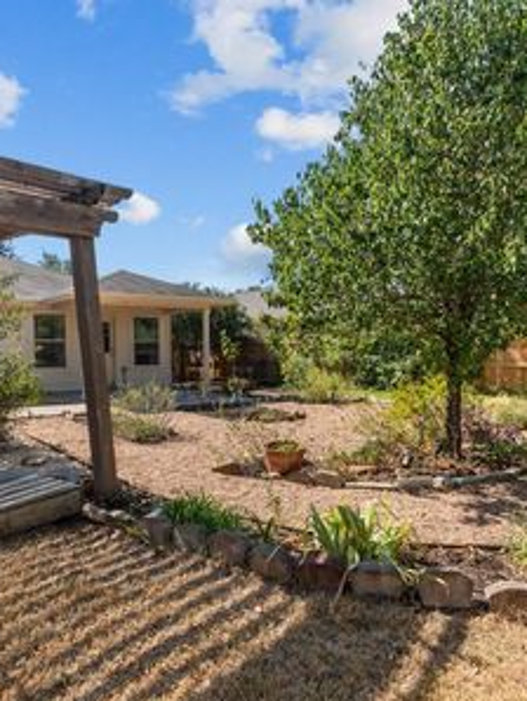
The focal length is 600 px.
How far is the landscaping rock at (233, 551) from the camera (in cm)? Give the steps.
Edges: (208, 545), (252, 545)
True span ≈ 29.0 cm
Span in pixels = 252 - 208 = 44 px
Depth = focal length · true span / span in pixels = 600 · 29.0 / 44 = 395.5 cm
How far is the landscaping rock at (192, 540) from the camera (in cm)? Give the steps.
Edges: (174, 538), (207, 538)
True span ≈ 22.6 cm
Span in pixels = 207 - 174 = 33 px
Depth = focal length · true span / span in pixels = 600 · 22.6 / 33 = 410.9 cm
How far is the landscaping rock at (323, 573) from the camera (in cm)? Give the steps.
Edges: (295, 573), (344, 573)
True span ≈ 28.9 cm
Span in pixels = 344 - 295 = 49 px
Depth = focal length · true span / span in pixels = 600 · 28.9 / 49 = 353.9 cm
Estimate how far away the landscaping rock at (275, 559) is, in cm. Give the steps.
Edges: (248, 562), (295, 562)
True span ≈ 29.1 cm
Span in pixels = 295 - 248 = 47 px
Depth = focal length · true span / span in pixels = 600 · 29.1 / 47 = 371.5 cm
